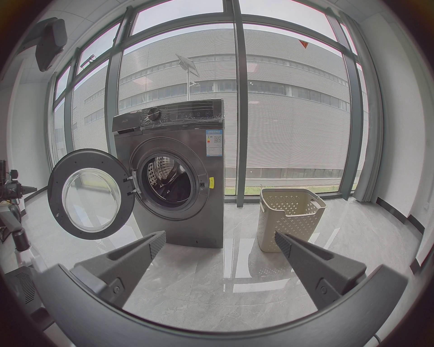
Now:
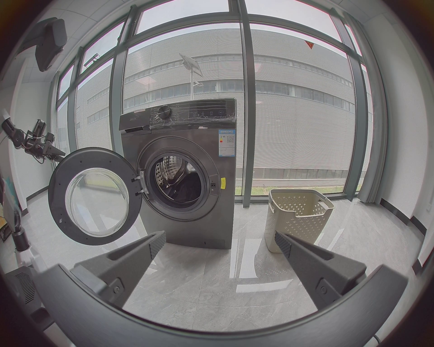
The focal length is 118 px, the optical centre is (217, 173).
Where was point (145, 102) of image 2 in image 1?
[142, 102]
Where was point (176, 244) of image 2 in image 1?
[169, 243]
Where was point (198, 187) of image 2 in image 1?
[188, 187]
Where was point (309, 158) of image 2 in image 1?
[303, 157]
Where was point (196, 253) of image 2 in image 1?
[188, 252]
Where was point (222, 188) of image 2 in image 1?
[211, 187]
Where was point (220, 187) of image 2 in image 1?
[208, 186]
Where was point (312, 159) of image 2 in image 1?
[306, 158]
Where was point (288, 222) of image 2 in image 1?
[279, 221]
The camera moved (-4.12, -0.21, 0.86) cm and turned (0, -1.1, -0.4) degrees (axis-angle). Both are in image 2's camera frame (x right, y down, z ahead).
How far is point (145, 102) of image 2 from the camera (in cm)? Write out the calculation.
In image 1: (142, 102)
Lens distortion: too large to triangulate
Depth by eye ≈ 103.1 cm
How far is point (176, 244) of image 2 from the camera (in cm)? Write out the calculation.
In image 1: (169, 243)
Lens distortion: too large to triangulate
Depth by eye ≈ 70.1 cm
